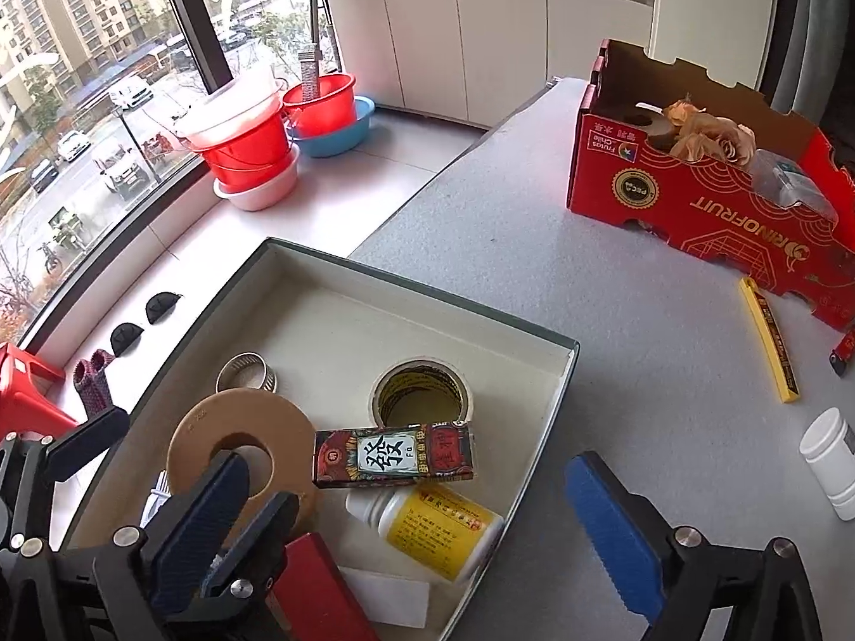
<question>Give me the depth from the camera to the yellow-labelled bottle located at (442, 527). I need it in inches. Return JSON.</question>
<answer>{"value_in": 5.4}</answer>
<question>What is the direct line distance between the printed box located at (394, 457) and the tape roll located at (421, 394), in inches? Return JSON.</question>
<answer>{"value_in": 2.3}</answer>
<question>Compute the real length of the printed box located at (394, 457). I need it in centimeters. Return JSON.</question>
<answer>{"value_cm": 6.4}</answer>
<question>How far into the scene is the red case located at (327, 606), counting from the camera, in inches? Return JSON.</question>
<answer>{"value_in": 5.4}</answer>
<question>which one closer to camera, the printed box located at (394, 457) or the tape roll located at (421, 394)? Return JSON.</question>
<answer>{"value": "printed box"}</answer>
